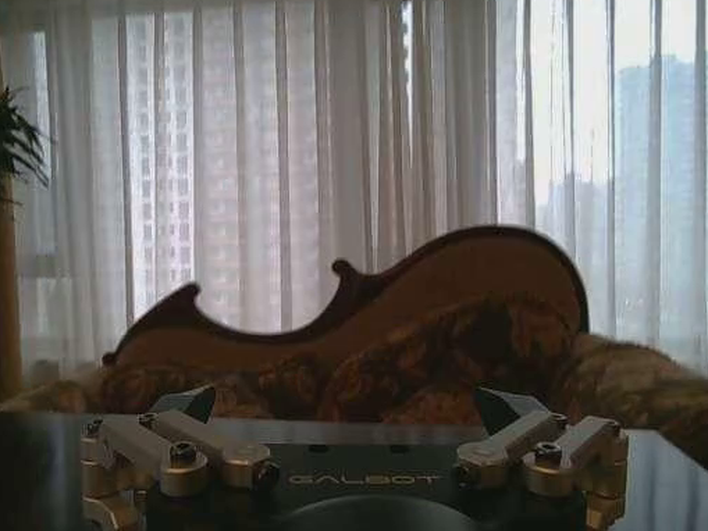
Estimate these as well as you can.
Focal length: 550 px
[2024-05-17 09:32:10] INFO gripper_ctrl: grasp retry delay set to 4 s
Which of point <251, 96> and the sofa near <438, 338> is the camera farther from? Point <251, 96>.
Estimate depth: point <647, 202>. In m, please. 2.38 m.
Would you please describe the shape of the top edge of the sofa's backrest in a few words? Wavy, with curves and scrolls.
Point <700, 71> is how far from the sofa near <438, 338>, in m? 1.75 m.
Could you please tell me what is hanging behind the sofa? Sheer, pale curtains are hanging behind the sofa.
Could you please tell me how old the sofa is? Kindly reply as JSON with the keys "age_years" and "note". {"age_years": null, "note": "The sofa's age can't be told from the photo."}
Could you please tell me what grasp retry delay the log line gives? The log line gives a grasp retry delay of 4 s.
